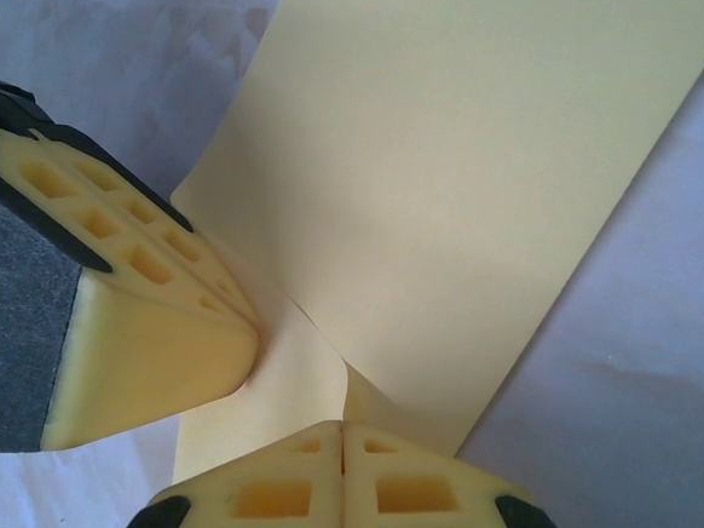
Operator: For this image, is the camera closer to the spot at pixel (502, 176) or not, when compared with the spot at pixel (324, 139)? (Y/N)
Robot: Y
Operator: Say how far the spot at pixel (667, 382) is from the spot at pixel (502, 176).
Robot: 43 millimetres
Operator: Does the spot at pixel (300, 320) or the spot at pixel (667, 382) sit farther from the camera?
Robot: the spot at pixel (300, 320)
Operator: Compute the depth of the spot at pixel (381, 167) in camera coordinates.
Robot: 104 millimetres
